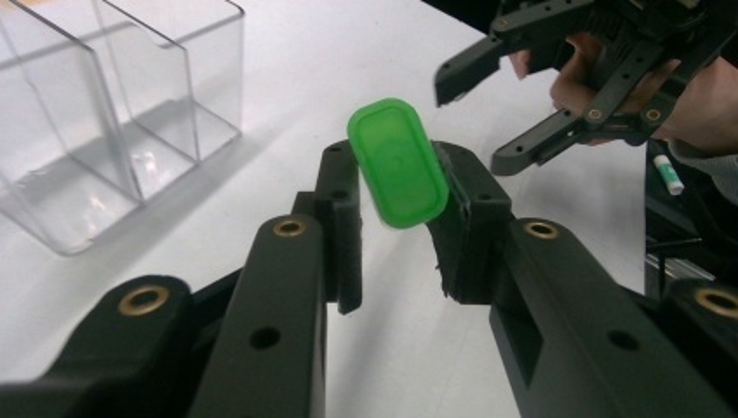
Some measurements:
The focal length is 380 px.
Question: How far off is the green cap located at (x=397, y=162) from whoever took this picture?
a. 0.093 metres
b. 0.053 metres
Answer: a

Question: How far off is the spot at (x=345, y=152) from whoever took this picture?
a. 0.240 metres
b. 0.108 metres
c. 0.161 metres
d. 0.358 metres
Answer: b

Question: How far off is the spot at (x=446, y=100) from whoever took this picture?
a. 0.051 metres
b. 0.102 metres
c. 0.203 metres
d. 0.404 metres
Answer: c

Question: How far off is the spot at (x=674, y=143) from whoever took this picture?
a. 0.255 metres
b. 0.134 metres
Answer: a

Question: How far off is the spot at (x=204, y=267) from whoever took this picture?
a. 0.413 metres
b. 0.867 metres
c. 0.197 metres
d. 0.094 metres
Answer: c

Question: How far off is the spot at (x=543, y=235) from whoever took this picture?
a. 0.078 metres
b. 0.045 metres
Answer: a

